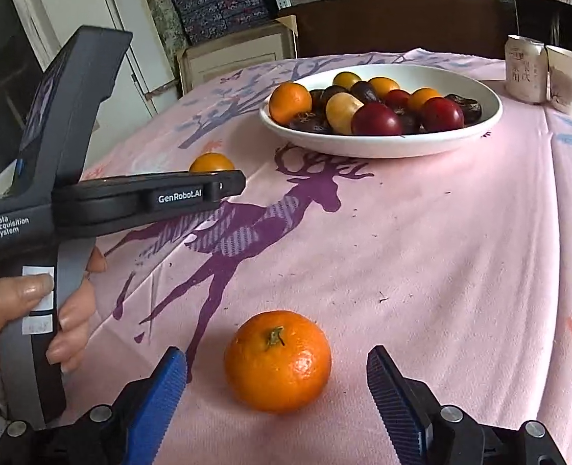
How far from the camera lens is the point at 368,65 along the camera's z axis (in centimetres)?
38.7

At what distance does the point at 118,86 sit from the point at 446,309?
1541 millimetres

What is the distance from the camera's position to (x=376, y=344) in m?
0.137

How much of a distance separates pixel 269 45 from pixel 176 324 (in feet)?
4.224

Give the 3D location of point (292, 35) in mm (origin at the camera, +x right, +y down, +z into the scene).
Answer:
(32, -797, 1089)

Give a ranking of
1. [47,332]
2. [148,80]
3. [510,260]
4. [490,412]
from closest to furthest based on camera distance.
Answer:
[490,412]
[47,332]
[510,260]
[148,80]

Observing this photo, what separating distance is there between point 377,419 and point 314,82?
392 millimetres

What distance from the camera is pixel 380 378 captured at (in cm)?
9.5

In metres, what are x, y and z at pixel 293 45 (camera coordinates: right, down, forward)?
(0.036, -0.758, 1.108)

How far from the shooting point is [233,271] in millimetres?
200

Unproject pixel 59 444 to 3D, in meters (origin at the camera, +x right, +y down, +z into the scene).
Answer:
(-0.062, 0.055, 0.054)

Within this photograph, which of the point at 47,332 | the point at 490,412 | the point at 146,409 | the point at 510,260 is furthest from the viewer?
the point at 510,260

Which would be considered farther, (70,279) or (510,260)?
(510,260)

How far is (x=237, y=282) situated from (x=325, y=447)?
0.113m

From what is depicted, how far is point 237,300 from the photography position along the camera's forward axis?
18.0cm

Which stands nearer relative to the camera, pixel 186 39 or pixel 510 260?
pixel 510 260

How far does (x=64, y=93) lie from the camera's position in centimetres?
9.8

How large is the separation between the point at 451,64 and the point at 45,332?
63.2 cm

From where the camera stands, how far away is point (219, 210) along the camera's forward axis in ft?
0.842

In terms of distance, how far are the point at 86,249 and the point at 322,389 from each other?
124mm

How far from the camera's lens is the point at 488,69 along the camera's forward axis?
1.332ft

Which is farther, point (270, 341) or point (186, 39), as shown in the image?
point (186, 39)

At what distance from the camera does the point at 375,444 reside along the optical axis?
3.92 inches
